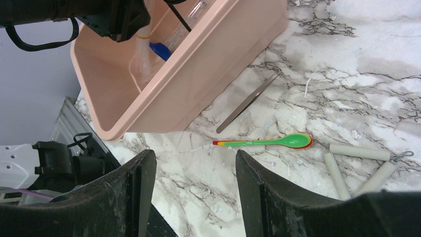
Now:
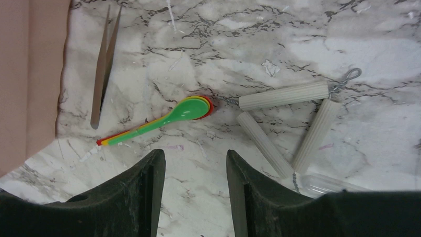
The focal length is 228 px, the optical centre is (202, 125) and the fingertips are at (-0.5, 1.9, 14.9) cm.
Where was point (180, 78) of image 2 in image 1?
[295, 122]
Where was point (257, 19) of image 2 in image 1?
[357, 107]
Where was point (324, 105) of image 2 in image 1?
[385, 165]
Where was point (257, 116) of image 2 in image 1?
[336, 160]
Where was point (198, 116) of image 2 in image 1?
[299, 146]
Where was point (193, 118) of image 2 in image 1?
[294, 146]
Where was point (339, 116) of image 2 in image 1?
[393, 177]
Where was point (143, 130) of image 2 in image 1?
[253, 143]
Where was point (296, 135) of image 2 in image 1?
[360, 180]
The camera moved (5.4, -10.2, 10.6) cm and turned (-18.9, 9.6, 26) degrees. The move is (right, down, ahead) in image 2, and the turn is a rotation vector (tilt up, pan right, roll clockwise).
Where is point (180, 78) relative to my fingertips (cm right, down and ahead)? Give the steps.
Match in image 1: (295, 122)
Lens distortion: small
With the camera's turn undone = (295, 122) rotated by (18.9, -9.6, -26) degrees = (232, 14)
Disparity in y = 14 − 78 = -64 px
Pixels from centre = 14 − 125 = -111 px
Depth = (focal length × move down − pixels from centre × move ahead) ÷ disparity = (228 × (-10.2) − (-111) × 10.6) ÷ (-64) = (-2325.6 − (-1176.6)) ÷ (-64) = -1149 ÷ (-64) = 18.0 cm
Right of the camera = (x − centre x) × depth ÷ focal length = (180 − 202) × 18.0 ÷ 228 = -1.7 cm
Down from the camera = (y − centre y) × depth ÷ focal length = (78 − 125) × 18.0 ÷ 228 = -3.7 cm
Offset = (right, down, depth) − fingertips = (-1.7, -3.7, 18.0) − (-0.5, 1.9, 14.9) = (-1.2, -5.6, 3.1) cm
Between the fingers? no
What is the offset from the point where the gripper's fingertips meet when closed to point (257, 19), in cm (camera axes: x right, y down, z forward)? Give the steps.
Match in image 1: (357, 107)
Lens distortion: small
With the camera's turn undone = (357, 107) rotated by (18.9, -9.6, -26) degrees = (282, -29)
Disparity in y = -29 − 19 = -48 px
Pixels from centre = -29 − 125 = -154 px
Depth = (focal length × move down − pixels from centre × move ahead) ÷ disparity = (228 × (-10.2) − (-154) × 10.6) ÷ (-48) = (-2325.6 − (-1632.4)) ÷ (-48) = -693.2 ÷ (-48) = 14.4 cm
Right of the camera = (x − centre x) × depth ÷ focal length = (257 − 202) × 14.4 ÷ 228 = 3.5 cm
Down from the camera = (y − centre y) × depth ÷ focal length = (19 − 125) × 14.4 ÷ 228 = -6.7 cm
Offset = (right, down, depth) − fingertips = (3.5, -6.7, 14.4) − (-0.5, 1.9, 14.9) = (4.0, -8.6, -0.5) cm
Between the fingers? no
